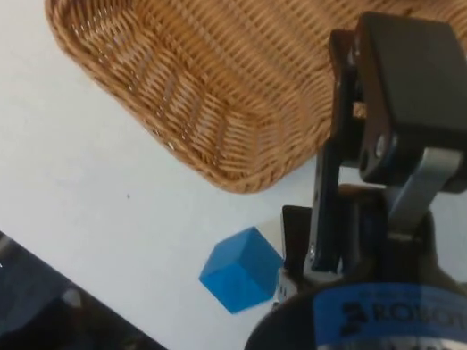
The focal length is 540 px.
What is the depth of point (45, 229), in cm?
58.1
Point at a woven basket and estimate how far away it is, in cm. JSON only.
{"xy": [218, 64], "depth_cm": 39.1}
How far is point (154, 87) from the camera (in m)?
0.39
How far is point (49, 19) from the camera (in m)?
0.35
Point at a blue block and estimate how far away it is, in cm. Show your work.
Position in the image: (238, 274)
Opposite edges: (214, 296), (271, 247)
Size in pixels = √((271 − 214)² + (296 − 247)²) = 75 px
Actual size ≈ 6.8 cm
Depth = focal length × actual size ÷ size in pixels = 540 × 6.8 ÷ 75 = 49.0 cm
